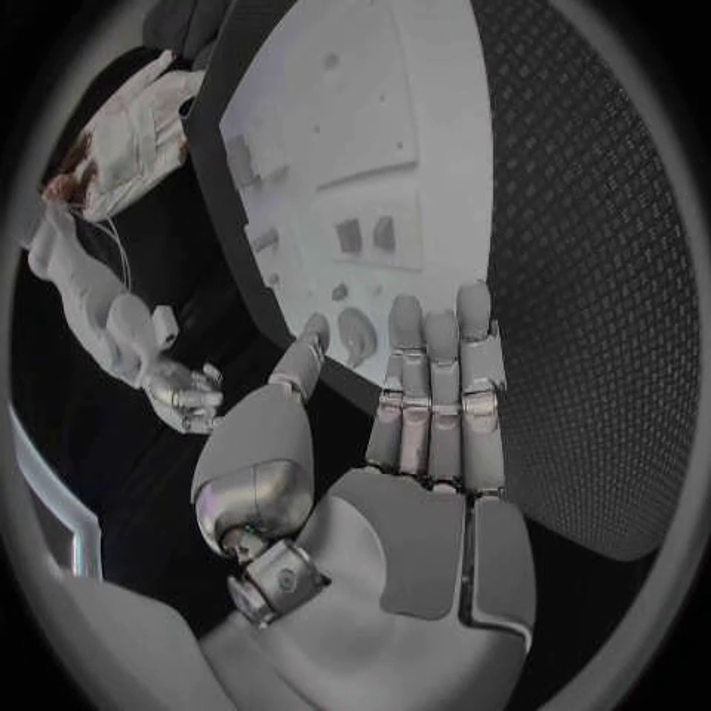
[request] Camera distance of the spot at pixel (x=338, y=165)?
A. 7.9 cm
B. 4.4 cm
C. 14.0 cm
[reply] C
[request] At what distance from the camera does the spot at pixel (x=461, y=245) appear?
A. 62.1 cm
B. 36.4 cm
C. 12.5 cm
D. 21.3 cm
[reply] C
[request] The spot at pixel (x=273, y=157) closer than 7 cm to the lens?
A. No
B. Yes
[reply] A
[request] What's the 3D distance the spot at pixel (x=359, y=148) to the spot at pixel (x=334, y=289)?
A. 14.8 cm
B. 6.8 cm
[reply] A
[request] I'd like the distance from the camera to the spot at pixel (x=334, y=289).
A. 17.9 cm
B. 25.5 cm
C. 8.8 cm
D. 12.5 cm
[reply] B
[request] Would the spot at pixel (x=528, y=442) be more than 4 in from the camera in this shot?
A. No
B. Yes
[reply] B
